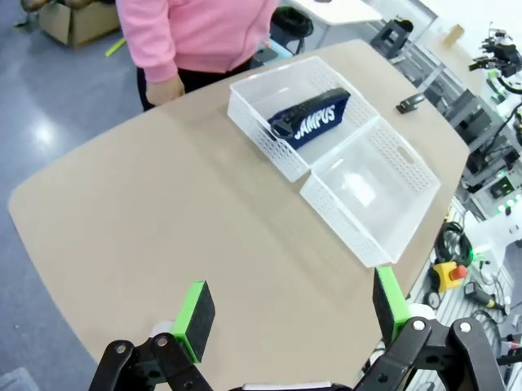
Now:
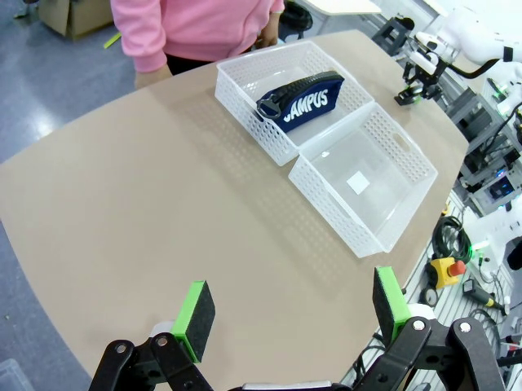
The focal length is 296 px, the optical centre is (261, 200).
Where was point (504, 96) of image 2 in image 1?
[503, 97]
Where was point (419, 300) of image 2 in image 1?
[422, 303]
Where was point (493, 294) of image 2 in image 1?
[493, 295]
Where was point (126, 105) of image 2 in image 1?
[141, 125]
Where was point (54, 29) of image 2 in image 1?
[55, 37]
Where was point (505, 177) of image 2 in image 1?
[505, 178]
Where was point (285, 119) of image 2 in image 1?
[296, 136]
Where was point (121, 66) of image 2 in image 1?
[125, 74]
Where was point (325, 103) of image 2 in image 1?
[332, 118]
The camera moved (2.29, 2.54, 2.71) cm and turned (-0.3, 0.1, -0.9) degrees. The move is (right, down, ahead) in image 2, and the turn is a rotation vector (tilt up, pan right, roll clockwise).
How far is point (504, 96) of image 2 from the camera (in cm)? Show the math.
Same point in image 1: (503, 97)
Lens distortion: too large to triangulate
Estimated depth ~ 185.1 cm
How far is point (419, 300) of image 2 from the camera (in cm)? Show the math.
Same point in image 1: (422, 303)
Lens distortion: too large to triangulate
Estimated depth ~ 66.9 cm
